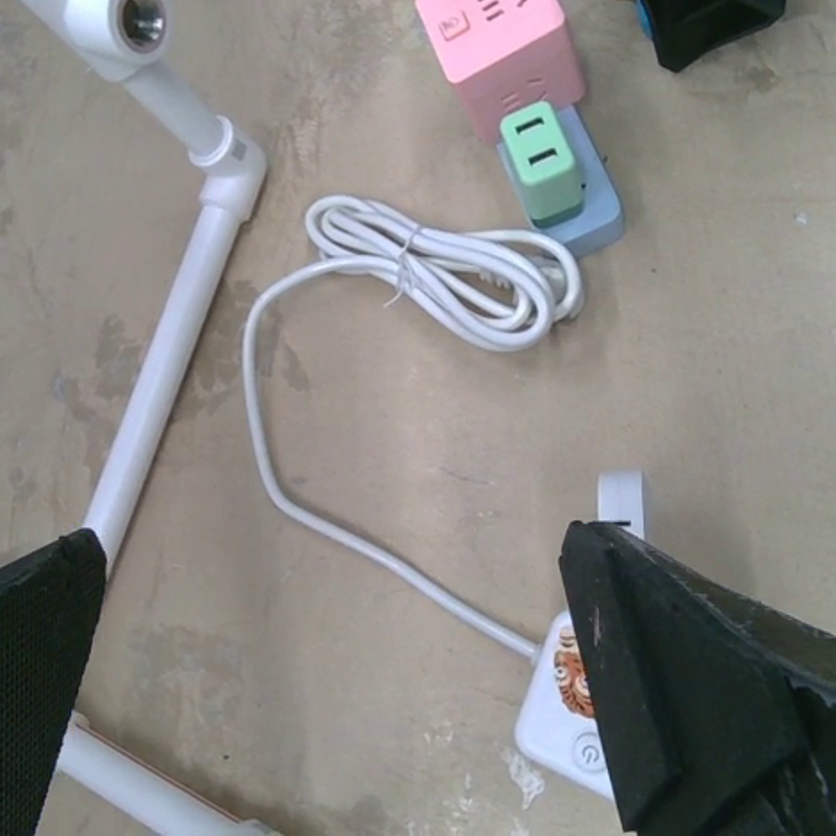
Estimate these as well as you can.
(1) Which way should I slide the crop box to centre the green plug, right or left?
Solution: Right.
(2) Swinging the camera right or left would put the light-blue block seen at (598, 225) closer to the centre of view. Which is it?
Solution: Right.
(3) If the gripper was sweeping leftward in the camera view to line up with the green plug and stopped now, which describes its error, overshot or stopped short?
Solution: Overshot.
